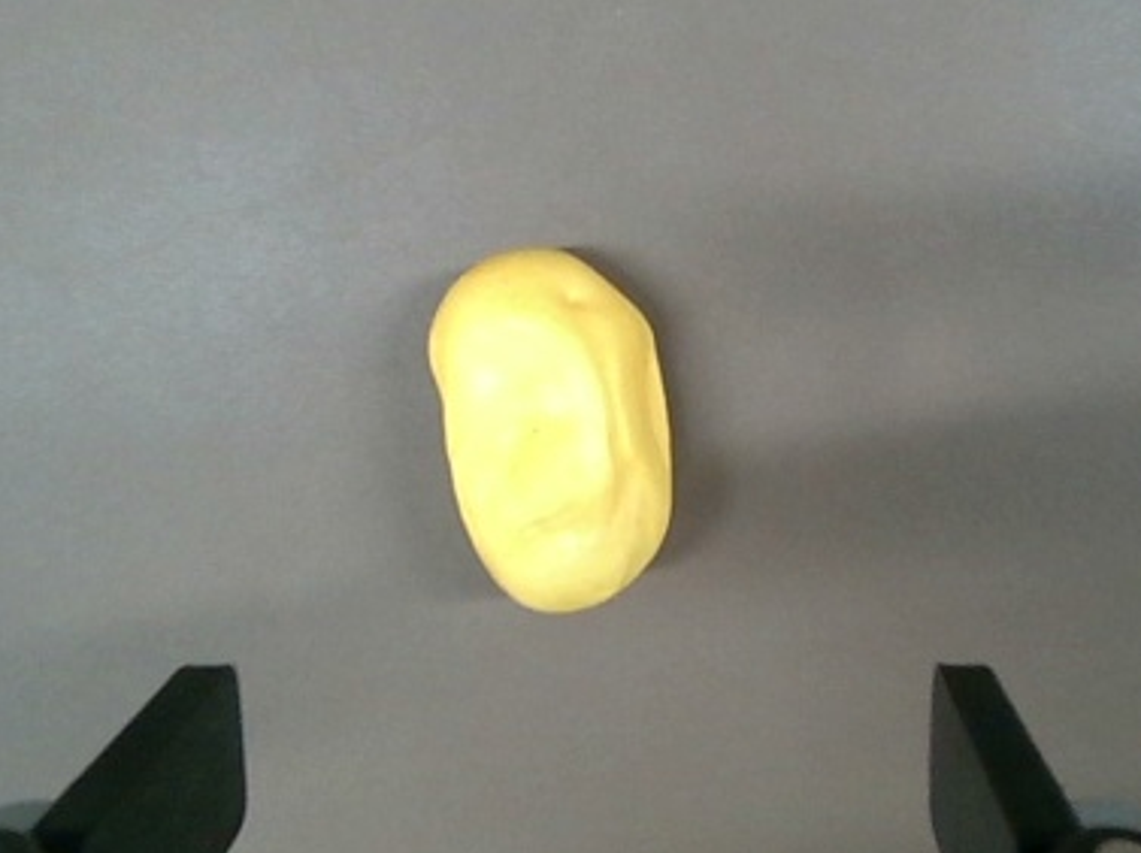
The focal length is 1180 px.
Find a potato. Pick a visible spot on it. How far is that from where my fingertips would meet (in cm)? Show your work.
Where the fingertips would meet: at (589, 743), depth: about 16.4 cm
Potato: at (555, 431), depth: about 28.2 cm
Forward = object depth - fingertip depth = 28.2 - 16.4 = 11.8 cm
Right of the fingertips: about -1.6 cm
Down from the fingertips: about -3.1 cm
Total distance = sqrt(forward^2 + right^2 + down^2) = sqrt(11.8^2 + (-1.6)^2 + (-3.1)^2) = 12.3 cm
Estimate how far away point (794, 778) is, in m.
0.326
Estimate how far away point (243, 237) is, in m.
0.327
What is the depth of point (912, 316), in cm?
32.7
